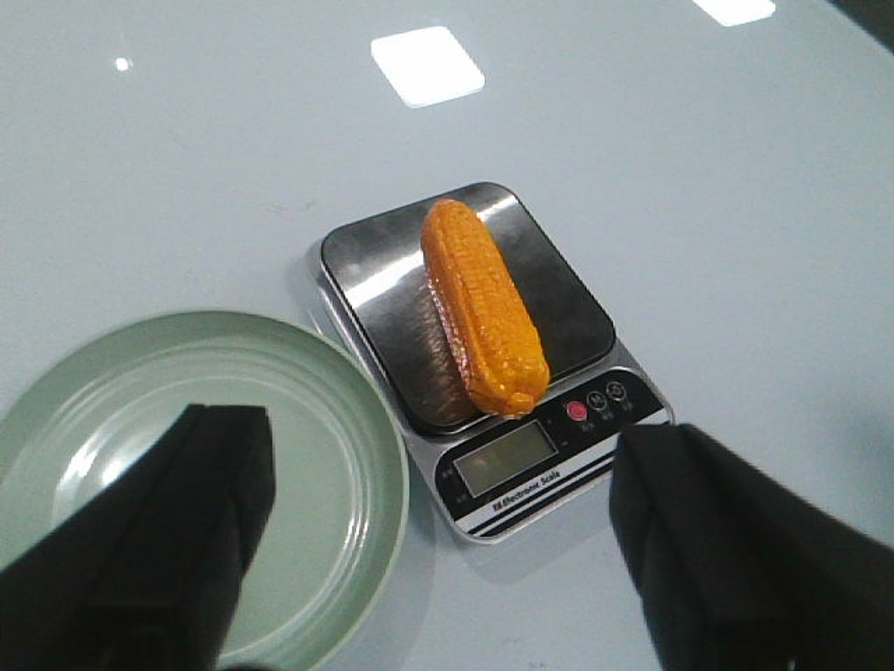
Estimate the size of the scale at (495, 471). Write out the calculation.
Actual size ~ 19.6 cm
Opposite edges: (407, 206), (576, 494)
Size in the image = sqrt((576 - 407)**2 + (494 - 206)**2) = 334 px
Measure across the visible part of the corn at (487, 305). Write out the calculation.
Actual size ~ 4.3 cm
Opposite edges: (442, 322), (518, 294)
Size in the image = sqrt((518 - 442)**2 + (322 - 294)**2) = 81 px
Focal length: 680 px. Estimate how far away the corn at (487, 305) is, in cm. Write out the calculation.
Depth = focal length * actual size / size in the image = 680 * 4.3 / 81 = 36.1 cm
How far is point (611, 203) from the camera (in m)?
0.514
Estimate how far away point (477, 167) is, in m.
0.514
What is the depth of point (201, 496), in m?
0.087
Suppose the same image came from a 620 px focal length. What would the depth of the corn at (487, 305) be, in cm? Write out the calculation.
Depth = focal length * actual size / size in the image = 620 * 4.3 / 81 = 32.9 cm
